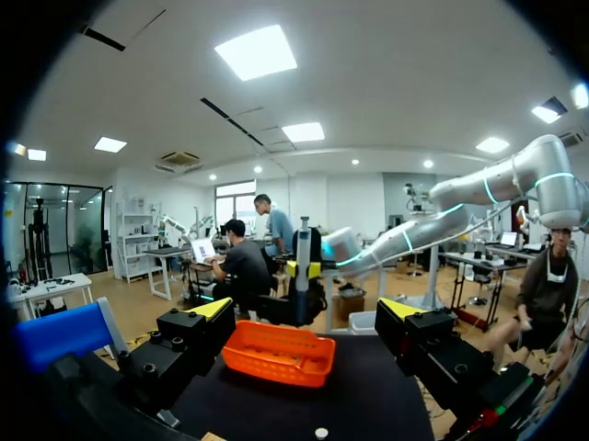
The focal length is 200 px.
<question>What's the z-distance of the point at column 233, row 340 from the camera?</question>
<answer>around 477 millimetres</answer>
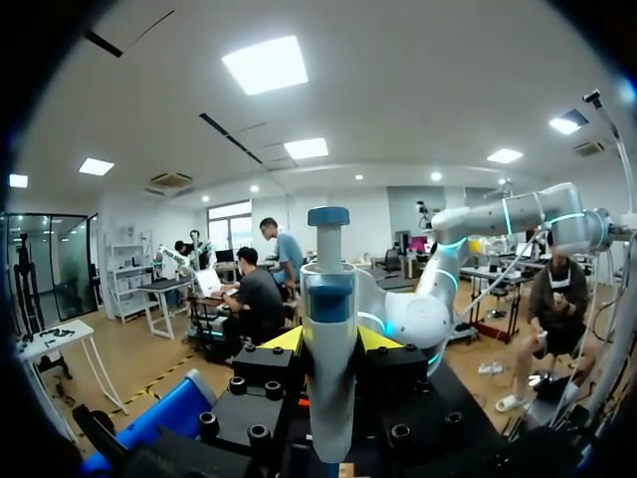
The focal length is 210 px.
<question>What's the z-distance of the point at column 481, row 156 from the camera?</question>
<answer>around 3026 millimetres</answer>
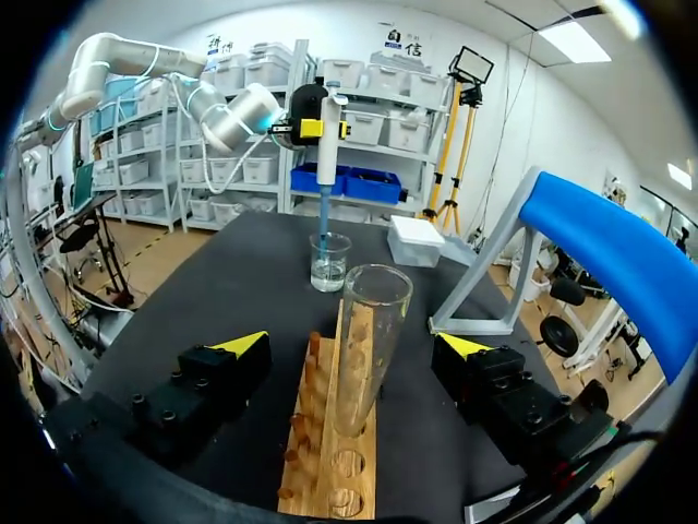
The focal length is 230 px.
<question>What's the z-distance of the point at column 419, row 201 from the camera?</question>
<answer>around 1927 millimetres</answer>
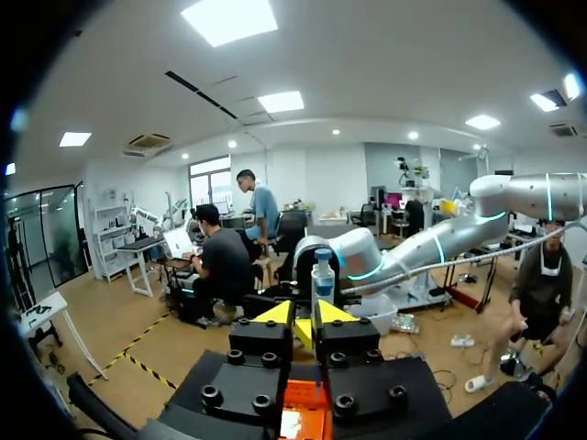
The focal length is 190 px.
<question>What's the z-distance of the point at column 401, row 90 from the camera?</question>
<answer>around 1915 millimetres</answer>
